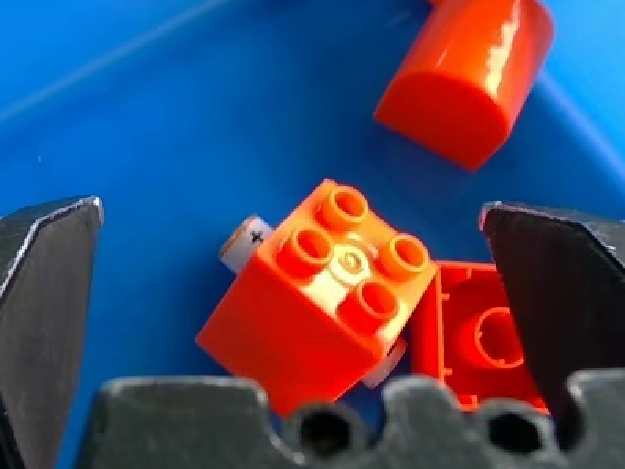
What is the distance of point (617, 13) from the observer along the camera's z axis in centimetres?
15.6

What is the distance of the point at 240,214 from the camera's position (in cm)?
15.7

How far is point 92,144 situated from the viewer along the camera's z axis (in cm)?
15.4

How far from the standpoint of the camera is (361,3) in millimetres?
177

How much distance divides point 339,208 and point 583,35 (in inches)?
3.46

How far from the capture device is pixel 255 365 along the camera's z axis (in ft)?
0.436

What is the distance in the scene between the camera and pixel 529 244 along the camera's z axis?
0.095m

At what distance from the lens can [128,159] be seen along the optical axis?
0.510ft

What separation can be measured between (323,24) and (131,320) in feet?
0.315

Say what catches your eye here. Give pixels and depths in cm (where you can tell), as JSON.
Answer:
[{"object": "orange brick", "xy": [315, 293], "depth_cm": 12.0}, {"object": "battery", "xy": [244, 241]}]

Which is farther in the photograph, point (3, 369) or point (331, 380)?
point (331, 380)

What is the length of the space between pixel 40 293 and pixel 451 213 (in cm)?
11.6

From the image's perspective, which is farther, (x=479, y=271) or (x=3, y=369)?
(x=479, y=271)

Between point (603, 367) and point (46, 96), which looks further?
point (46, 96)

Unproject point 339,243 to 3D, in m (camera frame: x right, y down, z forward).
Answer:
(0.005, 0.002, 0.126)

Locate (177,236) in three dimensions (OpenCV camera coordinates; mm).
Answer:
(-34, 1, 153)

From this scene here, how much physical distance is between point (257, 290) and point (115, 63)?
74mm

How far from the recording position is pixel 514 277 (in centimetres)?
10.5
